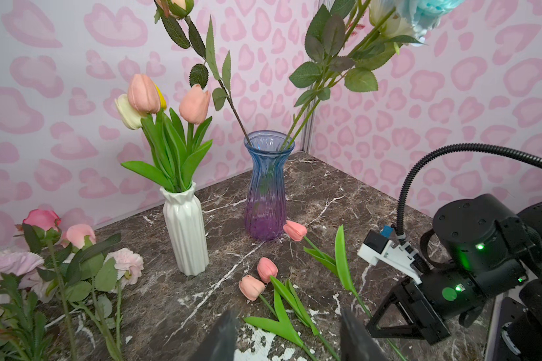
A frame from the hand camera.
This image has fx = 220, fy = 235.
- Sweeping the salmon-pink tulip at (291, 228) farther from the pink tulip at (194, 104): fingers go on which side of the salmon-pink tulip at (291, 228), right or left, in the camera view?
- left
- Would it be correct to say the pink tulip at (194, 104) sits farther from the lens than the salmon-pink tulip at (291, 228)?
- no
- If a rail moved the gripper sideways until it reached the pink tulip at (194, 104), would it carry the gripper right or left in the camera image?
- left
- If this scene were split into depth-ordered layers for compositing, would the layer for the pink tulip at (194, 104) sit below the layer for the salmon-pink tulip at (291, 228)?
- no
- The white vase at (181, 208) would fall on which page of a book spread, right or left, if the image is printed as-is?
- left
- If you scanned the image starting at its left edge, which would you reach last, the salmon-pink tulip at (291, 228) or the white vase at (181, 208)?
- the salmon-pink tulip
